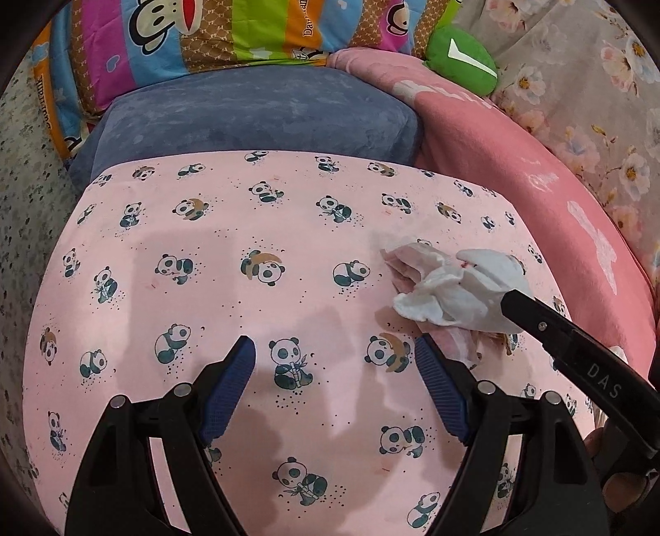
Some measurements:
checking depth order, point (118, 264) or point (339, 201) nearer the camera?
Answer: point (118, 264)
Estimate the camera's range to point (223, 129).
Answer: ~12.2 in
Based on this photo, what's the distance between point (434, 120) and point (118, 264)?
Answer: ~24.9 in
